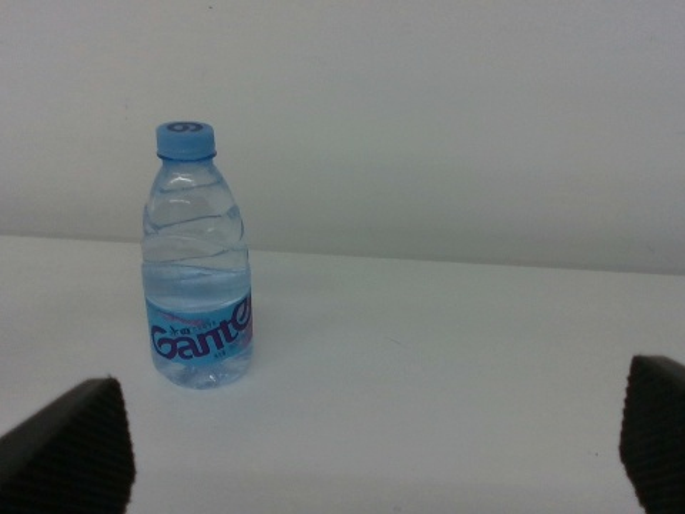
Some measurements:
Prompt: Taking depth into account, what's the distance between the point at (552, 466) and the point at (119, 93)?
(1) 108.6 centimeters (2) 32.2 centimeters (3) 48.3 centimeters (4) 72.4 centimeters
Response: 3

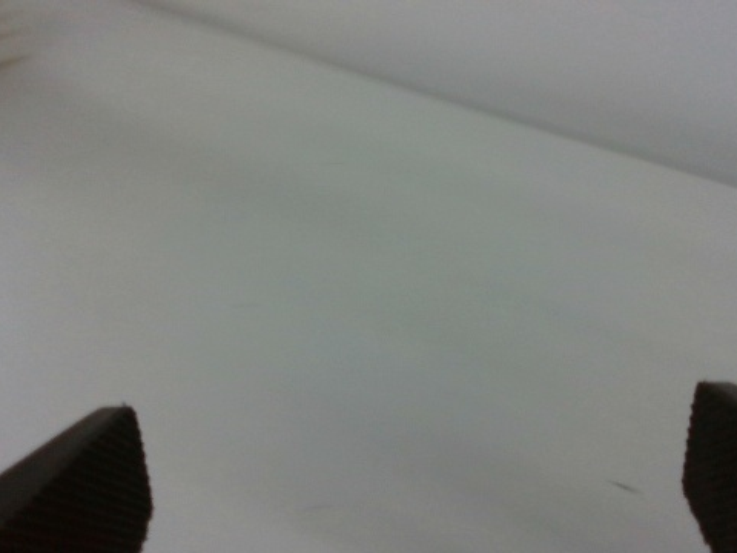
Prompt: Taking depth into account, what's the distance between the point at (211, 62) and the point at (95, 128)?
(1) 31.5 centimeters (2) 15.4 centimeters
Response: 2

